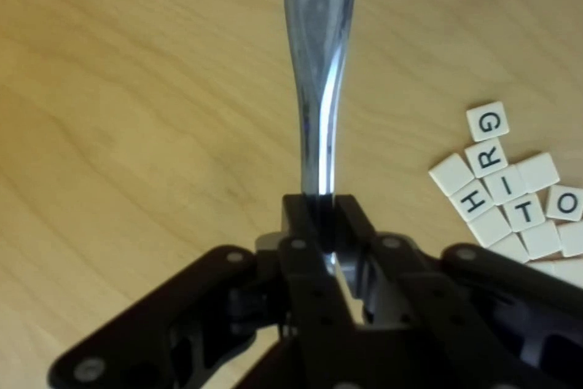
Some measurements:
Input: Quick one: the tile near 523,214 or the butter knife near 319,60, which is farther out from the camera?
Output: The tile is the more distant one.
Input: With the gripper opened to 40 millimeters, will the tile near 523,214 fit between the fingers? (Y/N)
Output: Y
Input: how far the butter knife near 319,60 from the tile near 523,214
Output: The distance is about 181 millimeters.
